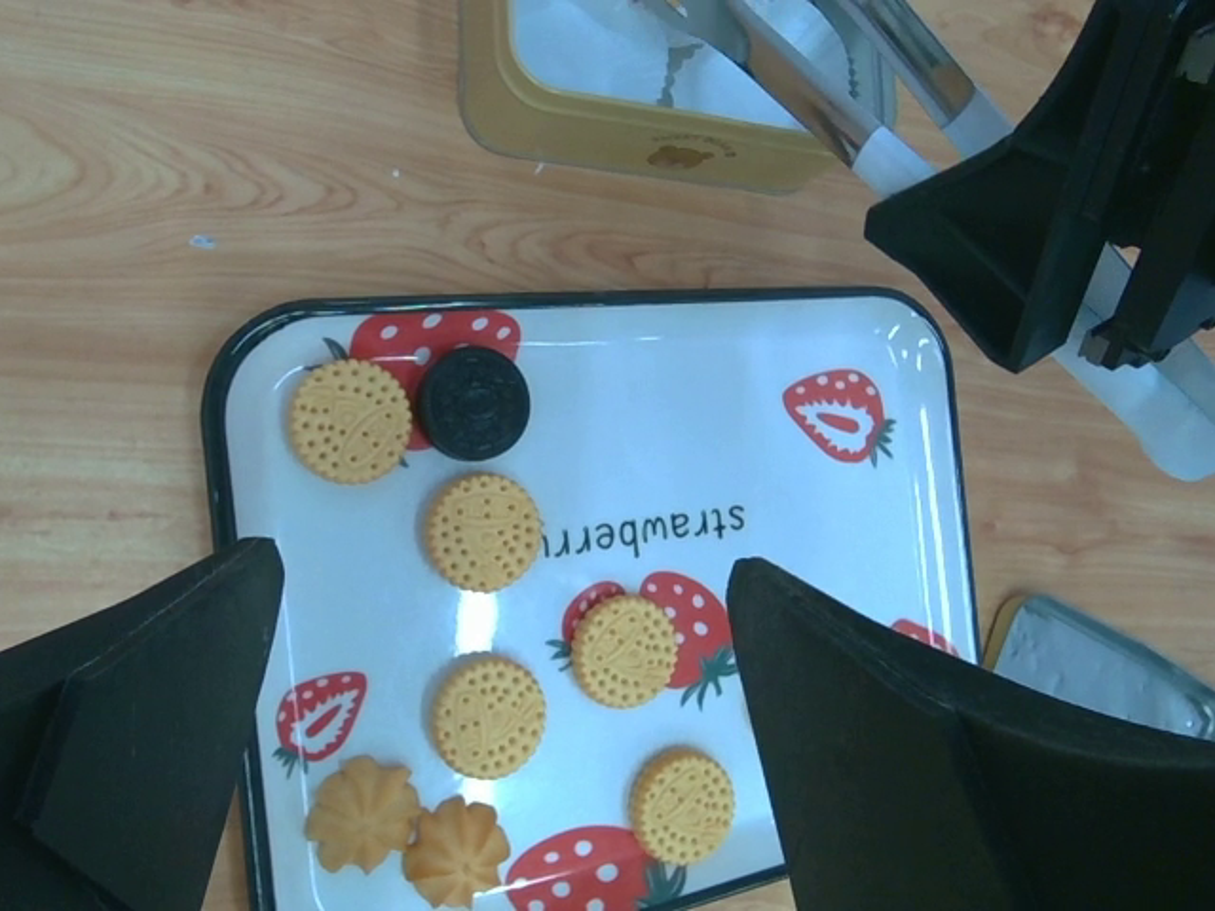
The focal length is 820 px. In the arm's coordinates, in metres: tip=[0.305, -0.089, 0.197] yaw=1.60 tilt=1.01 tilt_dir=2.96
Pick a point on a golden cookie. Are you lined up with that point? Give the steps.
Golden cookie: at (481, 522)
Where the gripper would land if lowered vertically: (354, 555)
Error right in the picture ≈ 0.048 m
Error up in the picture ≈ 0.014 m
Picture right, in the arm's axes = (cos(yaw), sin(yaw)) = (cos(1.60), sin(1.60)) = (-0.029, 1.000)
Picture up, in the arm's axes = (-sin(yaw), cos(yaw)) = (-1.000, -0.029)
Move = error right × picture right + error up × picture up = 0.048 × (-0.029, 1.000) + 0.014 × (-1.000, -0.029) = (-0.015, 0.048) m
Goal = tip + move = (0.305, -0.089) + (-0.015, 0.048) = (0.290, -0.041) m
Length of the move = √((-0.015)² + 0.048²) = 0.050 m
Lined up (within 0.02 m)? 0.050 ≥ 0.02, so no
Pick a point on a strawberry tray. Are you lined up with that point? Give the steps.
Strawberry tray: at (739, 435)
Where the gripper would land if lowered vertically: (354, 555)
Error right in the picture ≈ 0.176 m
Error up in the picture ≈ 0.059 m
Picture right, in the arm's axes = (cos(yaw), sin(yaw)) = (cos(1.60), sin(1.60)) = (-0.029, 1.000)
Picture up, in the arm's axes = (-sin(yaw), cos(yaw)) = (-1.000, -0.029)
Move = error right × picture right + error up × picture up = 0.176 × (-0.029, 1.000) + 0.059 × (-1.000, -0.029) = (-0.064, 0.174) m
Goal = tip + move = (0.305, -0.089) + (-0.064, 0.174) = (0.241, 0.085) m
Length of the move = √((-0.064)² + 0.174²) = 0.185 m
Lined up (within 0.02 m)? 0.185 ≥ 0.02, so no
